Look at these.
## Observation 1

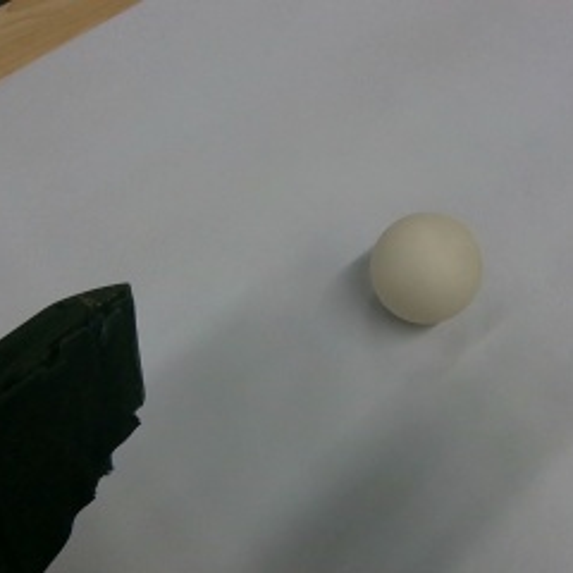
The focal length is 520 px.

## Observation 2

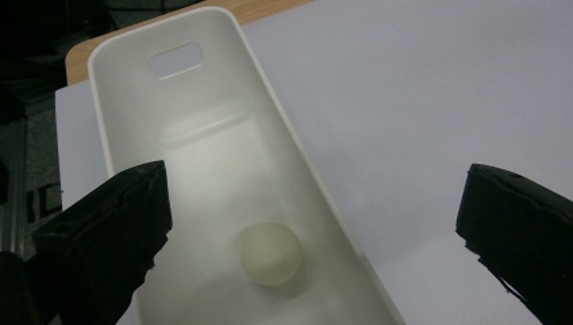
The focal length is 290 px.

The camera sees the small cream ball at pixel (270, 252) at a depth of 20.8 centimeters.
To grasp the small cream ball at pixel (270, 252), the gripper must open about 4.3 centimeters.
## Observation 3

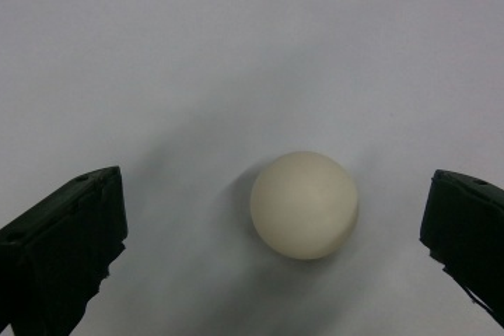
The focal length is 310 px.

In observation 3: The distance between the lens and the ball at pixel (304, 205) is 9.9 centimeters.
